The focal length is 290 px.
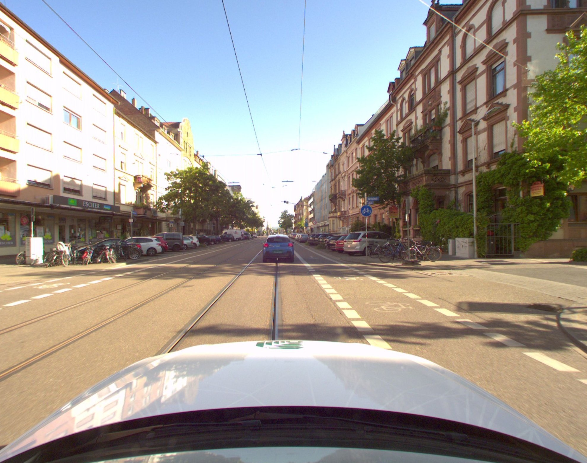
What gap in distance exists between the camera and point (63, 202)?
1926 centimetres

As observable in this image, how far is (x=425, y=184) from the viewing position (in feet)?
69.1

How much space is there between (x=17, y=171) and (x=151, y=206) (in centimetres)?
2117

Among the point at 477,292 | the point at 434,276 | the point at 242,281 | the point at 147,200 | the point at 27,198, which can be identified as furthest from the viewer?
the point at 147,200

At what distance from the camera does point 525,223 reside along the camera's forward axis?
50.4ft

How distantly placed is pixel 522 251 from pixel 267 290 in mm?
14520

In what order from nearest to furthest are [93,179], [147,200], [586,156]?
[586,156] → [93,179] → [147,200]

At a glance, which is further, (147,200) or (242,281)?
(147,200)

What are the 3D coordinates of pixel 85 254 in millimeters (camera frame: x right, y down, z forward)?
(-10967, 1200, 14398)

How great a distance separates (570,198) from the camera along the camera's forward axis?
1547 cm

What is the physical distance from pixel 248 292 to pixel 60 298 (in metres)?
4.67

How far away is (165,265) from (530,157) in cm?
1809

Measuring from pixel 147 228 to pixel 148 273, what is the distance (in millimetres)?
28959

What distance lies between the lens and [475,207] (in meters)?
18.7

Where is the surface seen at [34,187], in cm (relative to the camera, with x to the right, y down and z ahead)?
(-1810, -305, 1881)

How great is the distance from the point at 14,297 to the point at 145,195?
3237 cm

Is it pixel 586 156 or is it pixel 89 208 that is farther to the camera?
pixel 89 208

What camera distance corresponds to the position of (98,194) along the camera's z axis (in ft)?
87.8

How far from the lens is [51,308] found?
5.87 m

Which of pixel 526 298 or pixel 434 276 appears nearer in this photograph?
pixel 526 298

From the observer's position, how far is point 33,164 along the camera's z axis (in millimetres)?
18811

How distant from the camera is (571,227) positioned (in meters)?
15.7

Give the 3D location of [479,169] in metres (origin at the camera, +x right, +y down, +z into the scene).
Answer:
(11.54, -3.81, 18.80)
